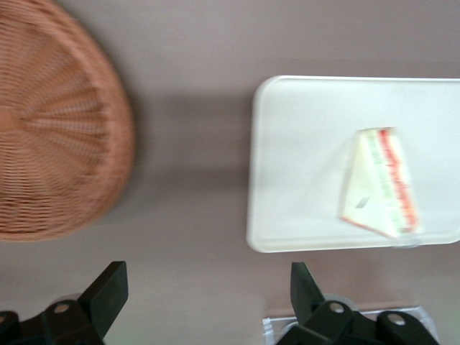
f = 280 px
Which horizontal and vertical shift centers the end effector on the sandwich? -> 0.20 meters right, 0.01 meters up
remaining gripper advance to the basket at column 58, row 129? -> ~0.19 meters
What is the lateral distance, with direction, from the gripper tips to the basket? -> 0.20 meters left
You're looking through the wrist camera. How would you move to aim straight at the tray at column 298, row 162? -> 0.11 meters right, 0.03 meters up
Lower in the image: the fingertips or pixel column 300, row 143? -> the fingertips
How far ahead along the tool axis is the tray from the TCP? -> ~0.24 meters
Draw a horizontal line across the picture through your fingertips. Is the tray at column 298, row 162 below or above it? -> above
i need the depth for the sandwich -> ~0.35 meters
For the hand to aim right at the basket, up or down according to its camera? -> up
